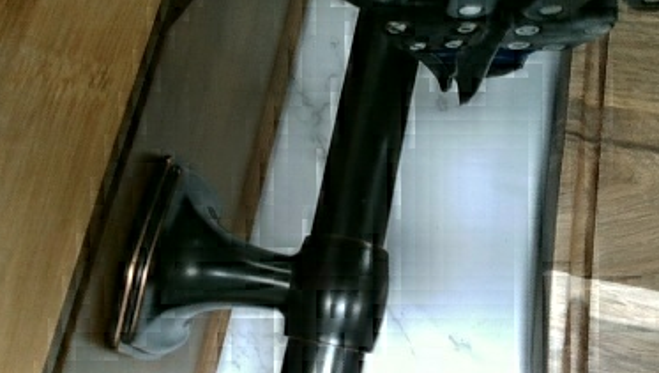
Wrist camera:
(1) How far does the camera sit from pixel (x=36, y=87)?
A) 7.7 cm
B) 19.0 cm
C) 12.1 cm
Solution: C)
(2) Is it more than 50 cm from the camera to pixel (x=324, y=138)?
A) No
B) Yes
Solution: A)
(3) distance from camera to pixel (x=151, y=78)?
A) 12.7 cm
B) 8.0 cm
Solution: A)
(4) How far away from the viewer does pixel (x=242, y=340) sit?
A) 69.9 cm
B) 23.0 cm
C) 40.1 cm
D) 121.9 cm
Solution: B)
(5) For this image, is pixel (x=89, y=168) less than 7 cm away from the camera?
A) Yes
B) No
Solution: B)
